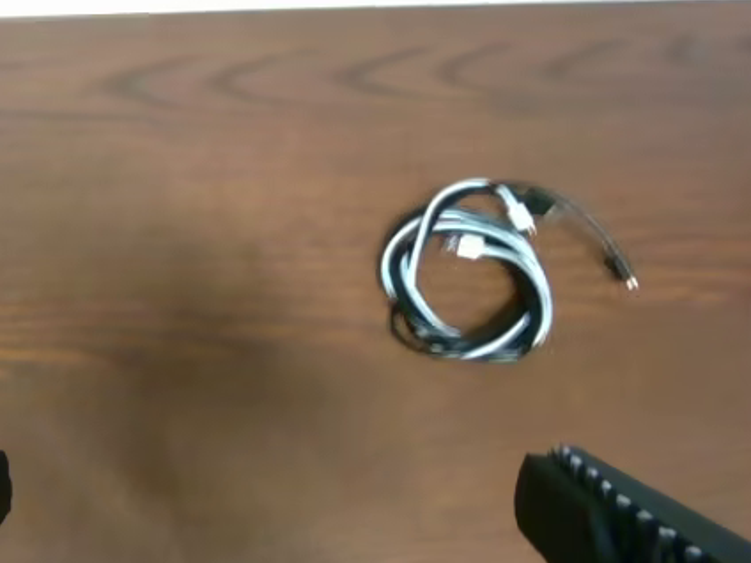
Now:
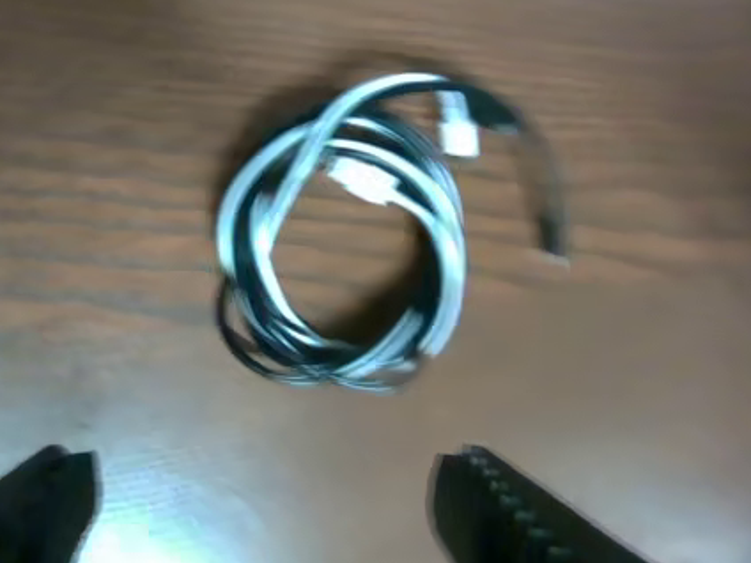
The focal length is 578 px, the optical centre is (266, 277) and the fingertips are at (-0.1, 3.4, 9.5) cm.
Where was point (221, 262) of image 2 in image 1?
[388, 295]
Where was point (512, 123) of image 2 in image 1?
[553, 205]
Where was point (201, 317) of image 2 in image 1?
[382, 330]
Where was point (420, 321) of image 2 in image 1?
[527, 318]
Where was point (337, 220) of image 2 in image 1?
[456, 273]
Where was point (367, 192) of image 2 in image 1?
[467, 252]
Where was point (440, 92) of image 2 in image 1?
[498, 194]
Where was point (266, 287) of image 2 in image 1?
[418, 305]
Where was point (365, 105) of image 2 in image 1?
[451, 203]
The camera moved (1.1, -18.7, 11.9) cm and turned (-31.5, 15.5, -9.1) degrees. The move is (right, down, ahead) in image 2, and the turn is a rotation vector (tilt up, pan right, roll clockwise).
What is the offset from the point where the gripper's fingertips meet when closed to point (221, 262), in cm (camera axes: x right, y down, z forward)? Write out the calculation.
In image 1: (388, 295)
Lens distortion: small
Corrected for the turn = (388, 295) rotated by (31.5, -15.5, 9.1) degrees = (255, -40)
Parallax in y = -40 - 262 = -302 px
Pixels from centre = -40 - 277 = -317 px
Depth = (focal length * move down - pixels from centre * move ahead) / parallax = (578 * (-18.7) - (-317) * 11.9) / (-302) = (-10808.6 - (-3772.3)) / (-302) = -7036.3 / (-302) = 23.3 cm
Right of the camera = (x - centre x) * depth / focal length = (221 - 266) * 23.3 / 578 = -1.8 cm
Down from the camera = (y - centre y) * depth / focal length = (262 - 277) * 23.3 / 578 = -0.6 cm
From the fingertips = (right, down, depth) - fingertips = (-1.8, -0.6, 23.3) - (-0.1, 3.4, 9.5) = (-1.7, -4.0, 13.8) cm
Is that point where the fingertips would close? no
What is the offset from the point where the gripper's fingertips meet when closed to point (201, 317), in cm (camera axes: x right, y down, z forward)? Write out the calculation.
In image 1: (382, 330)
Lens distortion: small
Corrected for the turn = (382, 330) rotated by (31.5, -15.5, 9.1) degrees = (241, 0)
Parallax in y = 0 - 317 = -317 px
Pixels from centre = 0 - 277 = -277 px
Depth = (focal length * move down - pixels from centre * move ahead) / parallax = (578 * (-18.7) - (-277) * 11.9) / (-317) = (-10808.6 - (-3296.3)) / (-317) = -7512.3 / (-317) = 23.7 cm
Right of the camera = (x - centre x) * depth / focal length = (201 - 266) * 23.7 / 578 = -2.7 cm
Down from the camera = (y - centre y) * depth / focal length = (317 - 277) * 23.7 / 578 = 1.6 cm
From the fingertips = (right, down, depth) - fingertips = (-2.7, 1.6, 23.7) - (-0.1, 3.4, 9.5) = (-2.6, -1.8, 14.2) cm
Is that point where the fingertips would close? no
